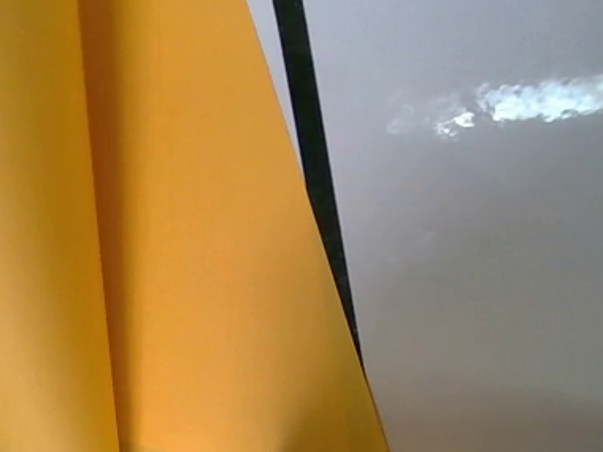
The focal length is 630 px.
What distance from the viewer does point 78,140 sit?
92 millimetres

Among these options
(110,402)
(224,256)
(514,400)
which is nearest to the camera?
(514,400)

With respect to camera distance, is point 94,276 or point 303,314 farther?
point 94,276

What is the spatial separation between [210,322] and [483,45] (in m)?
0.05

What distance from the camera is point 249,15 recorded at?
74 millimetres

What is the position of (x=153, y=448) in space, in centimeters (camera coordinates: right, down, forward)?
(-2.7, 4.0, 10.9)

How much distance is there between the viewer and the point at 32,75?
0.08 meters

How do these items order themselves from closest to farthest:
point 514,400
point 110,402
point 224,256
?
point 514,400 → point 224,256 → point 110,402

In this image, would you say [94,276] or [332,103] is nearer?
[332,103]

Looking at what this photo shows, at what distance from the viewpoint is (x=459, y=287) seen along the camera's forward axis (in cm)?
6.6

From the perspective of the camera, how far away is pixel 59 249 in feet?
0.31

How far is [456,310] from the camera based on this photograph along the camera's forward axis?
6.7cm

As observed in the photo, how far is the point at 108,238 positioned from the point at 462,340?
59 millimetres

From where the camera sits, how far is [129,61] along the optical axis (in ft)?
0.28

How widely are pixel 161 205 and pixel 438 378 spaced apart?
46 mm

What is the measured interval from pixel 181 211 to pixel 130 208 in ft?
0.04

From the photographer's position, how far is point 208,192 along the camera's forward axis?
8.5 centimetres

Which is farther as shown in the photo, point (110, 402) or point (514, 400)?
point (110, 402)

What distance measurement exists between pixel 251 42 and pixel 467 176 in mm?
30

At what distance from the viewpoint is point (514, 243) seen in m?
0.06

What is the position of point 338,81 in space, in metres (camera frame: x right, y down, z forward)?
(0.004, -0.015, 0.069)

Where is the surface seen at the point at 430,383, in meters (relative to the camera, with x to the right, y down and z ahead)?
(0.015, 0.018, 0.071)
